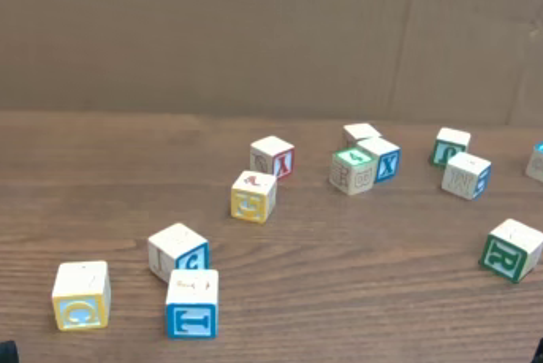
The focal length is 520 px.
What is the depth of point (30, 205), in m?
0.440
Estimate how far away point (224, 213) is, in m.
0.437
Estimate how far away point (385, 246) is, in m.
0.404
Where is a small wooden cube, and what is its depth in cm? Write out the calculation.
Position in the image: (192, 298)
Endpoints: (192, 271), (192, 338)
Span in pixels = 338 − 271 = 67 px
Real span ≈ 4.0 cm
Distance = focal length × real span ÷ span in pixels = 520 × 4.0 ÷ 67 = 31.0 cm
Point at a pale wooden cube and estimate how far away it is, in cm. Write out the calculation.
Position in the image: (178, 246)
Endpoints: (148, 259), (206, 241)
Span in pixels = √((206 − 148)² + (259 − 241)²) = 61 px
Real span ≈ 4.3 cm
Distance = focal length × real span ÷ span in pixels = 520 × 4.3 ÷ 61 = 36.7 cm
